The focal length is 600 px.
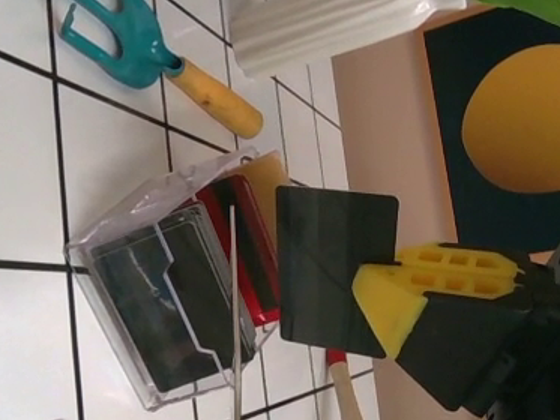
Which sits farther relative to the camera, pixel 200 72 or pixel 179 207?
pixel 200 72

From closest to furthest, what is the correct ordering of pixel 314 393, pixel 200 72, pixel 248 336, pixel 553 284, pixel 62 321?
1. pixel 553 284
2. pixel 62 321
3. pixel 248 336
4. pixel 200 72
5. pixel 314 393

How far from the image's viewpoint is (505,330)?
9.01 inches

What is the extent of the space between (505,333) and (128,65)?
253 millimetres

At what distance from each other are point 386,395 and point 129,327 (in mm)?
522

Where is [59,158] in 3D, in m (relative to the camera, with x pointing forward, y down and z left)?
(0.295, -0.026, 0.111)

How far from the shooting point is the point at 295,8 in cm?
49.5

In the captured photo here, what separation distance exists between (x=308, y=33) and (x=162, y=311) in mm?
283

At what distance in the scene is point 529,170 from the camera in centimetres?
73.6

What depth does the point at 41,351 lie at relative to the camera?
257mm

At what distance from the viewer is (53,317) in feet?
0.881

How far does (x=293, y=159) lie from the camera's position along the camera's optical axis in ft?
1.965

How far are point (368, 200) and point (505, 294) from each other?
0.065 meters

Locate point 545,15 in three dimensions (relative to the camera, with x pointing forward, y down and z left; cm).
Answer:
(43.0, -13.0, -17.8)

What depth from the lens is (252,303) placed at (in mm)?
346

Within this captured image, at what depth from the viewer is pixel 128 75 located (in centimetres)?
35.3

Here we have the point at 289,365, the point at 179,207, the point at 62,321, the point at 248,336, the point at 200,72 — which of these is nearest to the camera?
the point at 62,321

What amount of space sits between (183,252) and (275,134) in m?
0.295

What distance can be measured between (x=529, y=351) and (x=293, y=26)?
0.340 m

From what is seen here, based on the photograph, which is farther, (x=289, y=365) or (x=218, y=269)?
(x=289, y=365)

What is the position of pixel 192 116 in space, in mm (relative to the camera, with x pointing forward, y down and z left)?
(428, -66, 63)

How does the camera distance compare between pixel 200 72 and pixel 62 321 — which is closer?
pixel 62 321

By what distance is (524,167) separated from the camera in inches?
29.03
